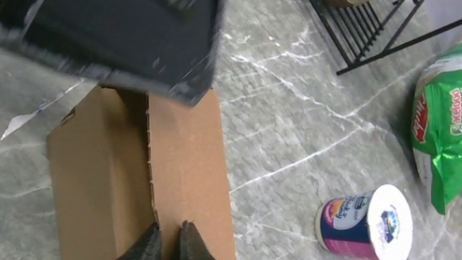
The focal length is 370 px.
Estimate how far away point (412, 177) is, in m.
0.48
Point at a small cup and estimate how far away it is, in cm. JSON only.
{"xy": [368, 225], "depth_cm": 30.7}
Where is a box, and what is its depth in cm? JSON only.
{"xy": [137, 159], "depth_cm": 16.5}
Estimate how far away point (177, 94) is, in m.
0.12
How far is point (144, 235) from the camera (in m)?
0.13
